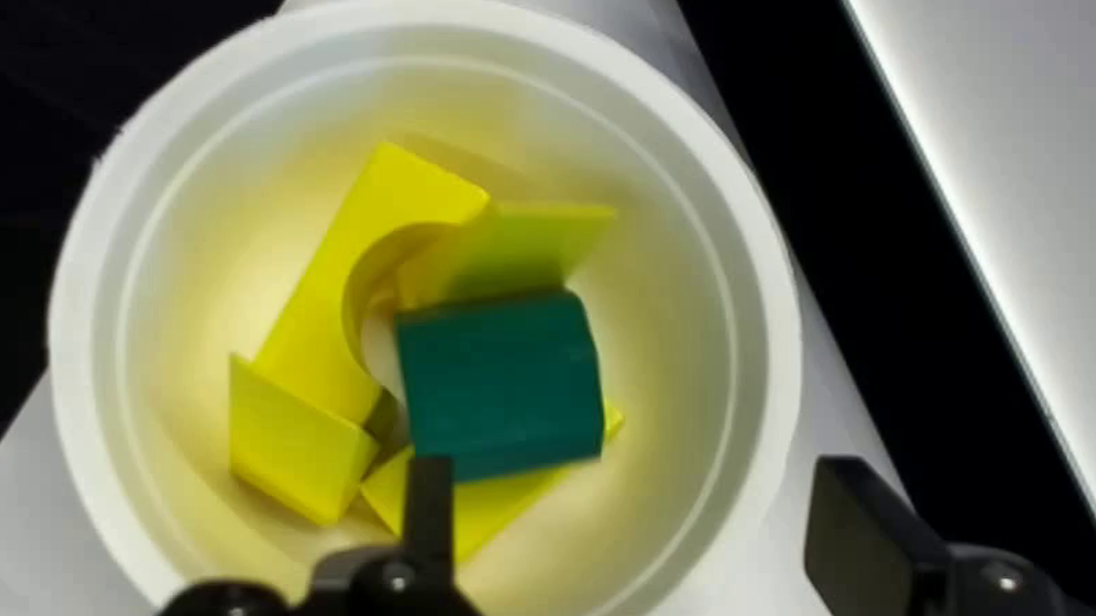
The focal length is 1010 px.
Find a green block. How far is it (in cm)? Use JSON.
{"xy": [501, 380], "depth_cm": 22.7}
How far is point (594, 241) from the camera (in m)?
0.242
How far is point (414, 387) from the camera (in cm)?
22.7
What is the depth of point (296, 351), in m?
0.242
